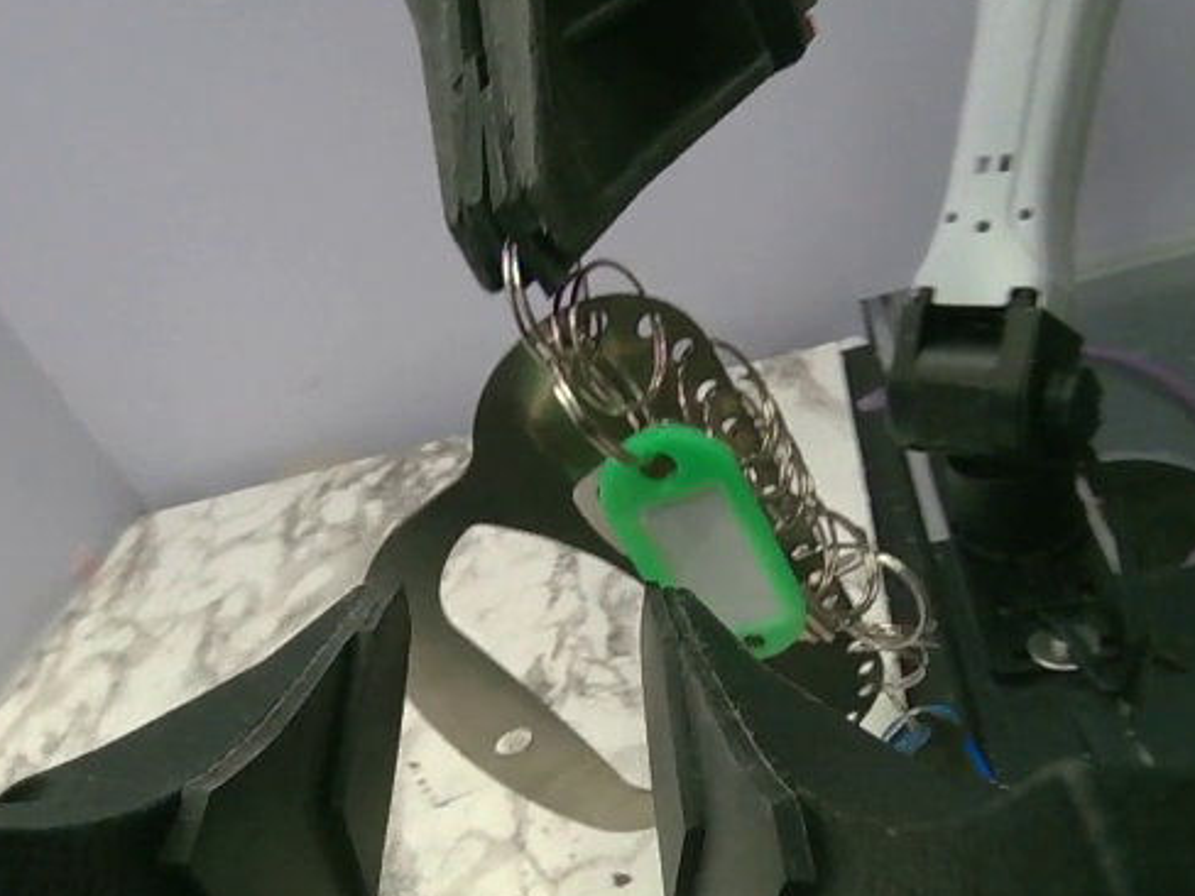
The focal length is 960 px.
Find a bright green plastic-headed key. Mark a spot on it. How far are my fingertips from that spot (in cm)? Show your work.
Where the fingertips would meet: pixel (523, 611), depth ≈ 14.9 cm
Bright green plastic-headed key: pixel (686, 515), depth ≈ 14.5 cm
Forward = object depth − fingertip depth = 14.5 − 14.9 = -0.4 cm
Right of the fingertips ≈ 2.5 cm
Down from the fingertips ≈ -1.5 cm
Distance = √(forward² + right² + down²) = √((-0.4)² + 2.5² + (-1.5)²) = 2.9 cm
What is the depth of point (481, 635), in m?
0.630
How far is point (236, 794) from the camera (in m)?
0.076
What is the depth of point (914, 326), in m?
0.453
